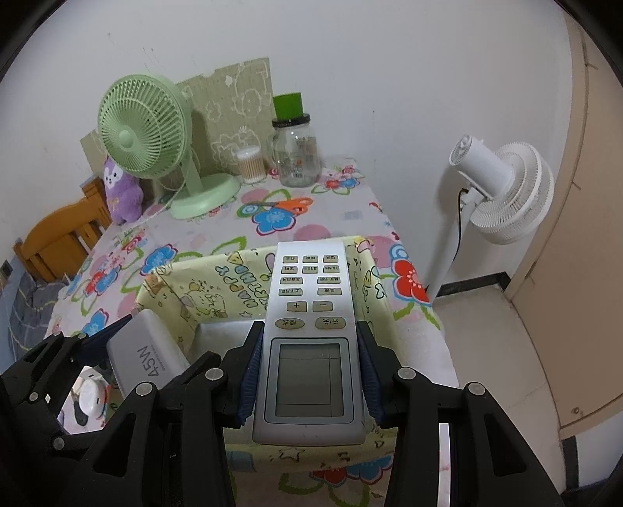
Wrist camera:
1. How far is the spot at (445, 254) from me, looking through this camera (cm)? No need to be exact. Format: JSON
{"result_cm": 66}
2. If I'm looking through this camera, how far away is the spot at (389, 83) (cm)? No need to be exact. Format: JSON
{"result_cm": 44}
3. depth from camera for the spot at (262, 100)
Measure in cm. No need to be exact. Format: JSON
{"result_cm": 46}
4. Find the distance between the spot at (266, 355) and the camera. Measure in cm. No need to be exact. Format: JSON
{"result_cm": 10}
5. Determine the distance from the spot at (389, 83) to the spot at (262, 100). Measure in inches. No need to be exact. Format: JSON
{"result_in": 12}
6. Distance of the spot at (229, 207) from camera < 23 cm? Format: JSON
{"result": false}
